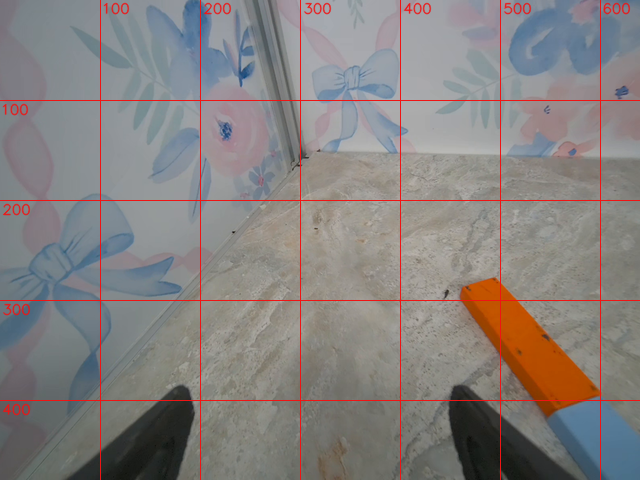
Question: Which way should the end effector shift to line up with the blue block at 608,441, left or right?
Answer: Right.

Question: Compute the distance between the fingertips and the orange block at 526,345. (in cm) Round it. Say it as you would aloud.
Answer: Sixteen centimetres.

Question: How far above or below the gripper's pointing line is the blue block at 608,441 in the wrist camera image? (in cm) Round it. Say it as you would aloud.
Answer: Down: six centimetres.

